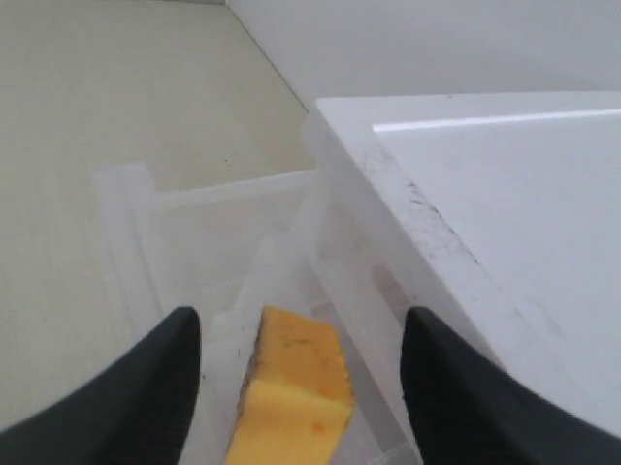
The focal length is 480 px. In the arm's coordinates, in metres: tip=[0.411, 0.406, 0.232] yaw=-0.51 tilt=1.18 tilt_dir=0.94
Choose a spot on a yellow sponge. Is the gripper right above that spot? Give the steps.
Yellow sponge: at (292, 383)
Going straight down, the gripper lands: below the image
Gap right in the image ≈ -0.002 m
Gap up in the image ≈ -0.011 m (measured parallel to the ground, though from here the point appears above the landing spot)
Image right, in the arm's axes = (cos(yaw), sin(yaw)) = (cos(-0.51), sin(-0.51)) = (0.873, -0.488)
Image up, in the arm's axes = (-sin(yaw), cos(yaw)) = (0.488, 0.873)
Move = gap right * image right + gap up * image up = -0.002 * (0.873, -0.488) + (-0.011) * (0.488, 0.873) = (-0.007, -0.009) m
New position = tip + move = (0.411, 0.406) + (-0.007, -0.009) = (0.404, 0.397) m
Distance to move = sqrt((-0.007)^2 + (-0.009)^2) = 0.011 m
Lined up (within 0.02 m)? 0.011 < 0.02, so yes
